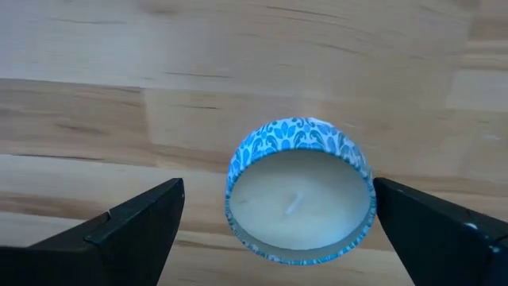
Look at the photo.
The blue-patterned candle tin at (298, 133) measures 6 centimeters across.
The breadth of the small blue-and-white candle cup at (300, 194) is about 6 centimeters.
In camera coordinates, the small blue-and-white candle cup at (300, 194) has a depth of 11 centimeters.
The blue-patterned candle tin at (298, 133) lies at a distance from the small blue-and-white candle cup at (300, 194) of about 3 centimeters.
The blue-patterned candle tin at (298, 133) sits 10 centimeters from the camera.
